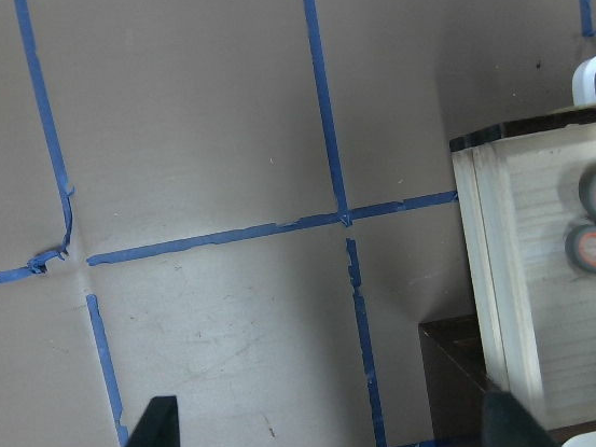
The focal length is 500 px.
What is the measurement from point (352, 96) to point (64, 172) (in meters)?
0.263

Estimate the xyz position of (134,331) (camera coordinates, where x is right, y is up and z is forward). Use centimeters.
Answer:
(-15.1, -9.9, 45.6)

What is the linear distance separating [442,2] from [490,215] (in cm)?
22.9

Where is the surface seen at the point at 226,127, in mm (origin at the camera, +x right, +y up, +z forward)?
(-63, 85, 441)

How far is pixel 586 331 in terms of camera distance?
35.5 cm

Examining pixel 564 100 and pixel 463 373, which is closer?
pixel 463 373

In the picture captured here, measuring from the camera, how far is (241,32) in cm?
43.3

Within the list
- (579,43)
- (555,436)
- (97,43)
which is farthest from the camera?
(579,43)

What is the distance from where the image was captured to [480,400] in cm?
34.9

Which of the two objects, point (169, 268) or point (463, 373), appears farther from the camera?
point (169, 268)

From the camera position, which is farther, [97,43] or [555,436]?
[97,43]

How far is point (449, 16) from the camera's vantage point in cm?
44.4

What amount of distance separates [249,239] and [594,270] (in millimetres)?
271

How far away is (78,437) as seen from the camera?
0.463 metres

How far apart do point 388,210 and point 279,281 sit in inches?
4.70

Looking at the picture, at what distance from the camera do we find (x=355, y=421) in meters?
0.481

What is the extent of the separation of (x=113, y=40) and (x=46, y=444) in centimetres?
37.5

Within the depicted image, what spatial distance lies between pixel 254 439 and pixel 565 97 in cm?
43.0

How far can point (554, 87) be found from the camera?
458mm

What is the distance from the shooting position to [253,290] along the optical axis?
0.460m

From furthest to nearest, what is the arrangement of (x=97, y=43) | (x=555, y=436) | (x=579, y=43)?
1. (x=579, y=43)
2. (x=97, y=43)
3. (x=555, y=436)

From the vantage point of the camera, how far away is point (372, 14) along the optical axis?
1.441 ft

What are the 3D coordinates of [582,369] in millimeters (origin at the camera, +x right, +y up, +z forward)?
(202, -104, 356)
